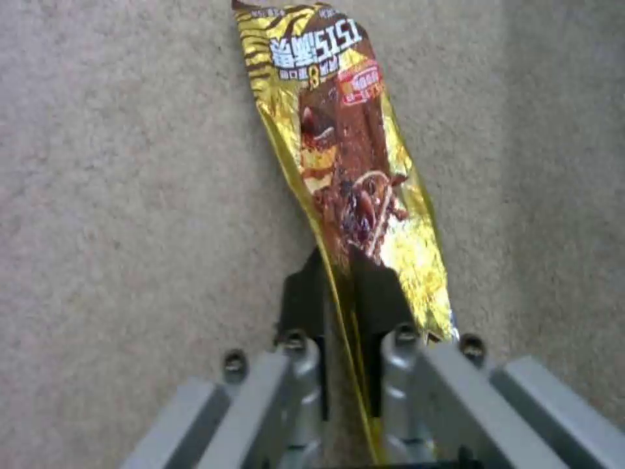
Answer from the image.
Where in the image can you see the gold-brown snack packet?
345,163
